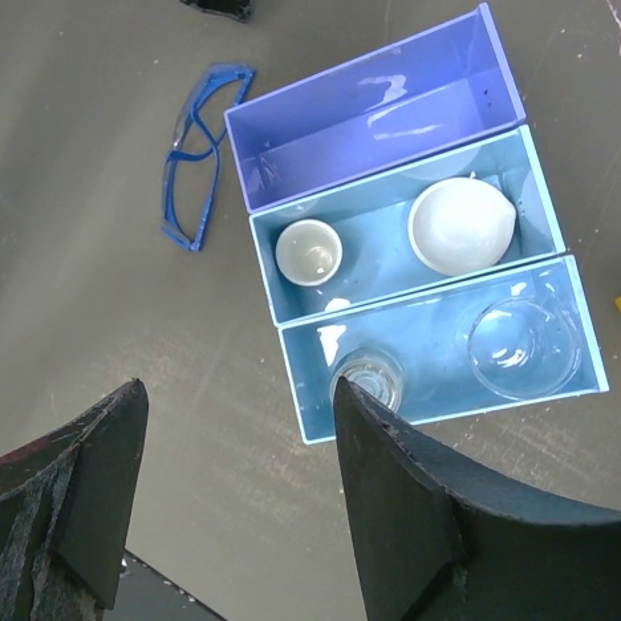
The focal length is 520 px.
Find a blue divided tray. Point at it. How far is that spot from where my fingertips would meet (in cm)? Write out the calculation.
Where the fingertips would meet: at (240, 393), depth ~ 14.9 cm
Blue divided tray: at (431, 93), depth ~ 37.2 cm
Ahead = object depth - fingertip depth = 37.2 - 14.9 = 22.3 cm
Right of the fingertips ~ 13.2 cm
Down from the fingertips ~ -18.5 cm
Straight-line distance = sqrt(ahead**2 + right**2 + down**2) = sqrt(22.3**2 + 13.2**2 + (-18.5)**2) = 31.8 cm
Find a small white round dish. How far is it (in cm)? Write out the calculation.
Pixel: (461, 224)
Opposite edges: (408, 226), (514, 226)
Apparent size = 514 - 408 = 106 px
Actual size ~ 6.6 cm
Depth = focal length * actual size / apparent size = 520 * 6.6 / 106 = 32.4 cm
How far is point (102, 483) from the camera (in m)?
0.102
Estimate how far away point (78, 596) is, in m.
0.089
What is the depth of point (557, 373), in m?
0.287
